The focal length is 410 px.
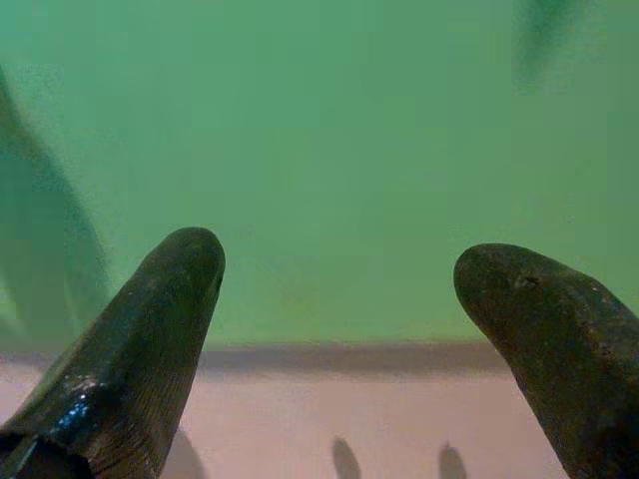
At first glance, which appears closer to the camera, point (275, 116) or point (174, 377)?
point (174, 377)

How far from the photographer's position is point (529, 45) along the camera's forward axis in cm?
11.6

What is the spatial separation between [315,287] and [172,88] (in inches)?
3.64

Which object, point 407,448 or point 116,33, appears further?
point 407,448

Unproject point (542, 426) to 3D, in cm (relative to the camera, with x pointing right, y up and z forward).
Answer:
(4.2, -3.6, 7.6)

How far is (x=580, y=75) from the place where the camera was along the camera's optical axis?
0.120m

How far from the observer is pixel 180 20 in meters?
0.116

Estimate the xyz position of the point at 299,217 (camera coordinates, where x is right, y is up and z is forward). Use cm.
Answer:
(-0.8, 0.7, 15.2)

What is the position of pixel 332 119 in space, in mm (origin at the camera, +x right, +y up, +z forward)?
(4, 37, 131)

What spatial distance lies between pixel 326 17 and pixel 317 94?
22 millimetres

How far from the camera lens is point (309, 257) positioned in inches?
6.36

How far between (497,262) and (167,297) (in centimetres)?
6.5

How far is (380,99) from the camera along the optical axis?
0.127 meters

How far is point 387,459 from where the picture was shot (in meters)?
0.288

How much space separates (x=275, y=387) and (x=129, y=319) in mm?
189

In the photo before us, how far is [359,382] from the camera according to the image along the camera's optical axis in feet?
0.758

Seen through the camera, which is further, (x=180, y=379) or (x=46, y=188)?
(x=46, y=188)

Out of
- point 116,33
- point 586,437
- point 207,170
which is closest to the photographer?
point 586,437

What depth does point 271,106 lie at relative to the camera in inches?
5.08

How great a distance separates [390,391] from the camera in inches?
9.30

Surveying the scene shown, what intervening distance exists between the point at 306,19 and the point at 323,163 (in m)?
0.044

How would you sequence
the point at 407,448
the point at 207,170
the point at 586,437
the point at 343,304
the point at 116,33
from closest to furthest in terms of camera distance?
the point at 586,437, the point at 116,33, the point at 207,170, the point at 343,304, the point at 407,448

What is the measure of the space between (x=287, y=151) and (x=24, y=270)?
0.128 metres
